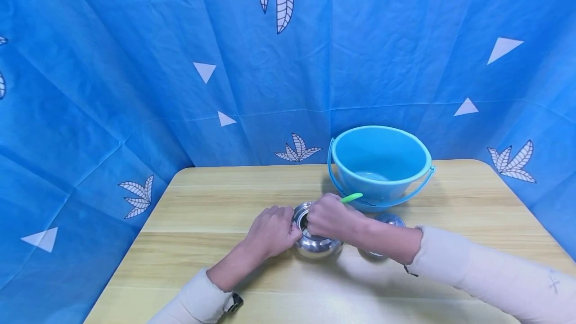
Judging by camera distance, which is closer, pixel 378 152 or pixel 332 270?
pixel 332 270

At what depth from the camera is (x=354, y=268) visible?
46.2cm

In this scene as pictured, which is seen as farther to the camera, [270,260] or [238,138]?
[238,138]

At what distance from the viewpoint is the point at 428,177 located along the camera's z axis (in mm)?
433

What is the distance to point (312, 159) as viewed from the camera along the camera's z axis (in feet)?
2.288

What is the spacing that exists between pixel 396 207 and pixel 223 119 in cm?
53.9

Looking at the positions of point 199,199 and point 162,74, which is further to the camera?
point 199,199

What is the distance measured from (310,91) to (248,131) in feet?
0.727

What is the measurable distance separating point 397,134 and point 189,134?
58.1 centimetres

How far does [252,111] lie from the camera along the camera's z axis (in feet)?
1.848

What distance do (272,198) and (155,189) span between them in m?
0.386

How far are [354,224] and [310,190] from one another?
31.3cm

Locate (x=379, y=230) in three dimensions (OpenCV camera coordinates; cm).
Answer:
(12.6, 10.8, 30.3)

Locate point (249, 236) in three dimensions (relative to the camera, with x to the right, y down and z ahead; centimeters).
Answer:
(-8.6, 16.8, 43.1)

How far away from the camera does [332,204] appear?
0.346m

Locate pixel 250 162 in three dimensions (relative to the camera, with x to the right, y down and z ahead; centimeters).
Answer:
(-14.2, 0.0, 72.1)

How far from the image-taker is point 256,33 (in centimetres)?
42.8

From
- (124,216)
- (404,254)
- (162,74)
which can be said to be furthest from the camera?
(124,216)

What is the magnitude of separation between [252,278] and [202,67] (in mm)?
538

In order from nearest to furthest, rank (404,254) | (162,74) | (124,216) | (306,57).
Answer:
1. (404,254)
2. (306,57)
3. (162,74)
4. (124,216)

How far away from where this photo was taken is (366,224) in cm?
31.2

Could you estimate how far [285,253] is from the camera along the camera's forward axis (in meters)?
0.500

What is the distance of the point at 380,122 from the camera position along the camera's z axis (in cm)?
56.9
